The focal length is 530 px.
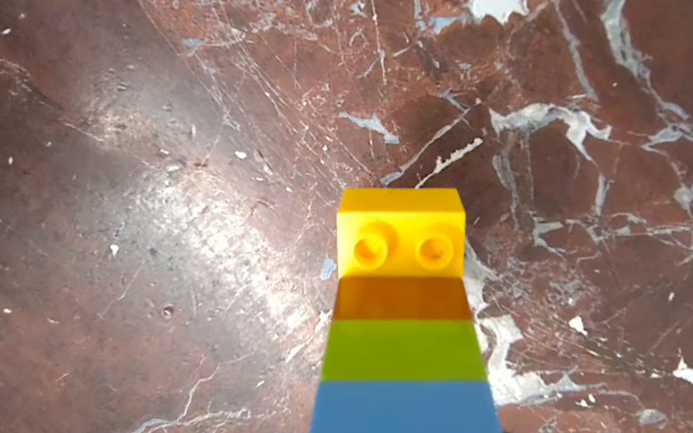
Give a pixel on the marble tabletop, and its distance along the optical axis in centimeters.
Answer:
[189, 190], 19.5 centimeters

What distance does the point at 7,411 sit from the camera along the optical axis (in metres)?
0.233

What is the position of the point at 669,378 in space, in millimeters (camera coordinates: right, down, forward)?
(129, 60, 204)

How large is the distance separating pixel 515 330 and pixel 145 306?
14.0 cm

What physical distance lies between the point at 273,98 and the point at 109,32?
0.186ft

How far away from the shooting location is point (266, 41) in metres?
0.175

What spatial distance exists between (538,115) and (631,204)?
0.047 meters

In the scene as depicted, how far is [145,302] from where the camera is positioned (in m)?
0.211

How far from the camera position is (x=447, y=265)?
132mm

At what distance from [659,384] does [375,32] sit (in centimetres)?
17.0

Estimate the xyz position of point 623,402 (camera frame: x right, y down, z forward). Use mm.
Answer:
(112, 69, 209)

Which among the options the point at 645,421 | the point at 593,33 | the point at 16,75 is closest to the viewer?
the point at 593,33

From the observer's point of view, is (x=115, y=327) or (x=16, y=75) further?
(x=115, y=327)

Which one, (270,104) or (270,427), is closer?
(270,104)

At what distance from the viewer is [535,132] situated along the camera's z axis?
17.6cm

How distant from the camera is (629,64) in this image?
166 mm

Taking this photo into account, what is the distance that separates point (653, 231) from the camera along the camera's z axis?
0.185 metres

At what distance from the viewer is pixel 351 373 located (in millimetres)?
104
